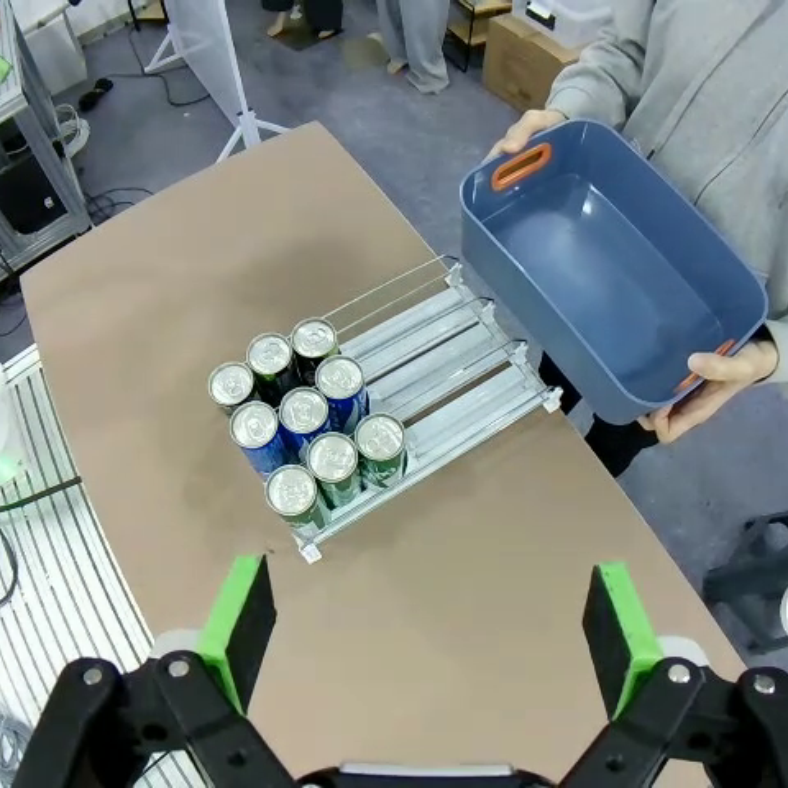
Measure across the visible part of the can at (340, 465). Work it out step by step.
Real size ≈ 4.6 cm
Endpoints: (315, 478), (356, 458)
Apparent size = sqrt((356 - 315)^2 + (478 - 458)^2) = 46 px
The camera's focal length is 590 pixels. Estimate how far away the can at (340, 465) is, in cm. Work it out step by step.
Depth = focal length * real size / apparent size = 590 * 4.6 / 46 = 59.0 cm
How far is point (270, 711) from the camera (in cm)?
61.0
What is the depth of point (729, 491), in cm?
167.1
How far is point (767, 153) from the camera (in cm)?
45.5
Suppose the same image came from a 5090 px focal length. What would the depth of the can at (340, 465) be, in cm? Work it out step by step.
Depth = focal length * real size / apparent size = 5090 * 4.6 / 46 = 509.0 cm
